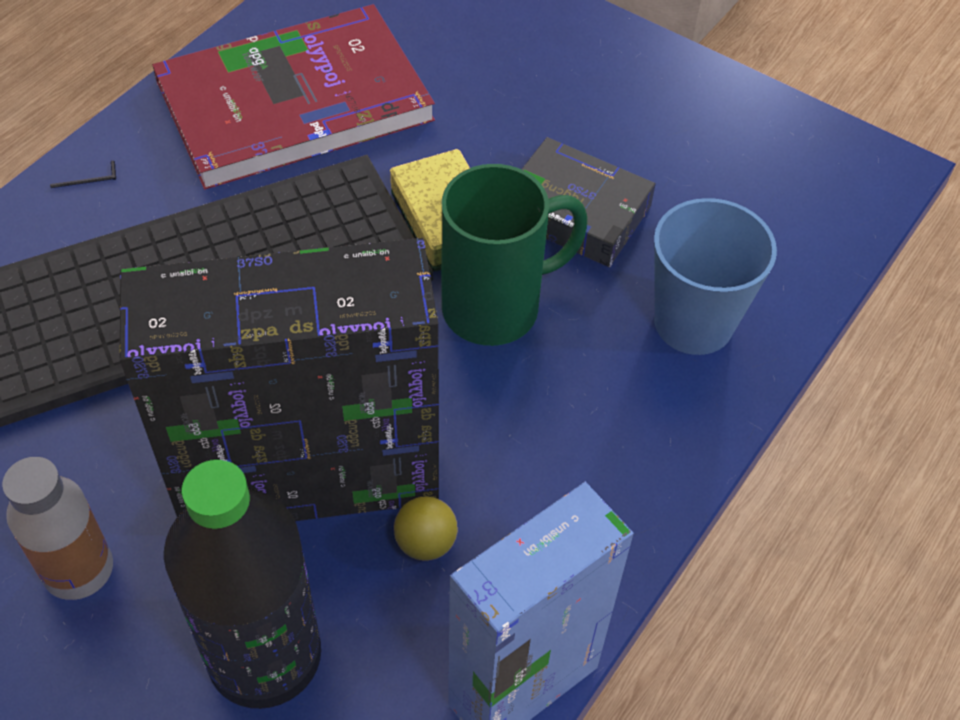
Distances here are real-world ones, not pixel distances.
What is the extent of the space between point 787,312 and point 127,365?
0.49 m

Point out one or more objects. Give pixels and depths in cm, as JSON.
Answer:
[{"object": "book", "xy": [291, 95], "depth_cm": 100.9}, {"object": "ball", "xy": [425, 528], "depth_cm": 76.5}]

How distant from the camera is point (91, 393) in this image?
2.806 ft

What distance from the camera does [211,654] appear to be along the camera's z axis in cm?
68.0

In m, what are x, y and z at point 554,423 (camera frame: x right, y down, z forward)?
(0.051, 0.044, 0.856)

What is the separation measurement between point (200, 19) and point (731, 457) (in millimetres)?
1503

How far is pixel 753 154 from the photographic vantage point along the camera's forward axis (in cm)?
101.0

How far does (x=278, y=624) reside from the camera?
2.152 ft

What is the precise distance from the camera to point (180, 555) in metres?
0.62

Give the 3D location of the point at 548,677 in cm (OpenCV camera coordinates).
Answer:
(3.8, 17.7, 69.6)

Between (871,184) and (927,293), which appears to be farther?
(927,293)

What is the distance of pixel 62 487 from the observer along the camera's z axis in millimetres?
706

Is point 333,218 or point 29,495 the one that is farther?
point 333,218

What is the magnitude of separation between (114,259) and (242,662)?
1.176 ft

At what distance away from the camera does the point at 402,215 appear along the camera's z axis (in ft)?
3.16

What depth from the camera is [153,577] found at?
30.82 inches

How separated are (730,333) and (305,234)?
1.045 ft

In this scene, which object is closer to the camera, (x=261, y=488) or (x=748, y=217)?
(x=261, y=488)
